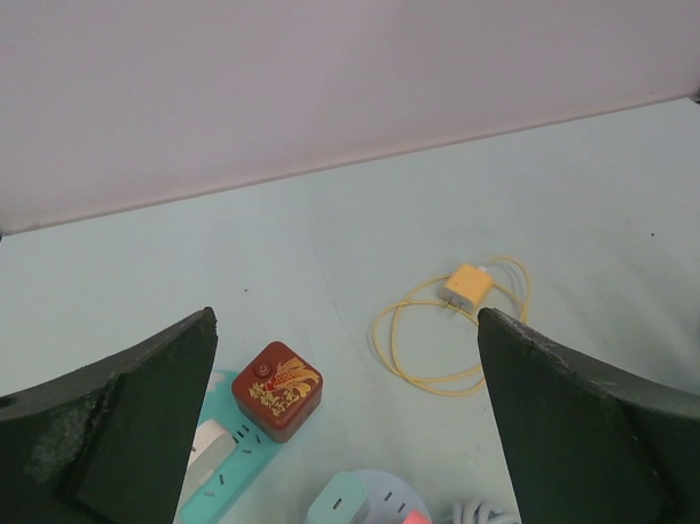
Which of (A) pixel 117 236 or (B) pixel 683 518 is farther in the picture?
(A) pixel 117 236

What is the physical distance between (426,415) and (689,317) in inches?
11.96

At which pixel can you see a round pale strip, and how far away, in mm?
(370, 509), 339 mm

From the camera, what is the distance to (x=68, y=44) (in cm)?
50.4

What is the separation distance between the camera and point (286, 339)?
1.584ft

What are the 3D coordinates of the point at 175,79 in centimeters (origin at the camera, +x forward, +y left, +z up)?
(55.9, 21.8, 22.9)

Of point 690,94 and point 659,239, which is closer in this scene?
point 659,239

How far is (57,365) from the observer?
48.1 cm

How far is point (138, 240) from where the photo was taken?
60.6 centimetres

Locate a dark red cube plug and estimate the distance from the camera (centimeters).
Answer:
[278, 390], 34.7 centimeters

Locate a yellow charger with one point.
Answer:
(466,290)

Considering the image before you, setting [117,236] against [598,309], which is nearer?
[598,309]

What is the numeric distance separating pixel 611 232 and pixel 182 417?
579mm

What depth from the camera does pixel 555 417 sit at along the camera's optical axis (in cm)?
9.3

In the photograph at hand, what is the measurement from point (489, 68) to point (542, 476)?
2.184 feet

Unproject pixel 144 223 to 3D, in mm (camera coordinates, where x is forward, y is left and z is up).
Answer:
(629, 289, 54)

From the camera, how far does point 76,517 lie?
0.076m

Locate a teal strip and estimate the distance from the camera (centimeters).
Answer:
(217, 492), 35.5 centimeters

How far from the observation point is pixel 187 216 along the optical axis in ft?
2.076

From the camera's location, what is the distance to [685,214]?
0.569 metres

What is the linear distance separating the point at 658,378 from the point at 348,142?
0.494m
